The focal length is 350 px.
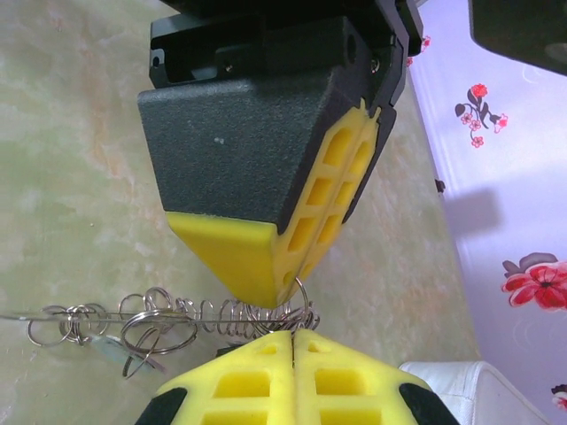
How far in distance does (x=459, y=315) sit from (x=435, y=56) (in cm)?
50.1

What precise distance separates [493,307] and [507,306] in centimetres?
2.1

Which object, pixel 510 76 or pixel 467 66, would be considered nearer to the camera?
pixel 510 76

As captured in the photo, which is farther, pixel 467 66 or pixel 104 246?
pixel 467 66

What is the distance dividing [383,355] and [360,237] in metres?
0.14

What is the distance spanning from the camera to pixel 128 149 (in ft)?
0.91

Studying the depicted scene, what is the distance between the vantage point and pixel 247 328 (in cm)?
29.4

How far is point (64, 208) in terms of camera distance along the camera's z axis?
0.24 metres

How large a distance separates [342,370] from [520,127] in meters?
0.64

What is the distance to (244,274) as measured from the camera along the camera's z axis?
93mm

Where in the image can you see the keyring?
(177, 311)

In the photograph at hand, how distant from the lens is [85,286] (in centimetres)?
23.0

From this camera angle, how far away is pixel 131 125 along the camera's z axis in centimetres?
28.5

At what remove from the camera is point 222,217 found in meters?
0.08

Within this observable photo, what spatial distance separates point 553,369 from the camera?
0.50 metres

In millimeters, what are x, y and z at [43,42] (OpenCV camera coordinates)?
(-184, -130, 260)

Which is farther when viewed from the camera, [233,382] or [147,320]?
[147,320]

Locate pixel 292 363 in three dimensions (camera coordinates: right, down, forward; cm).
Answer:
(0.1, 3.2, 7.3)
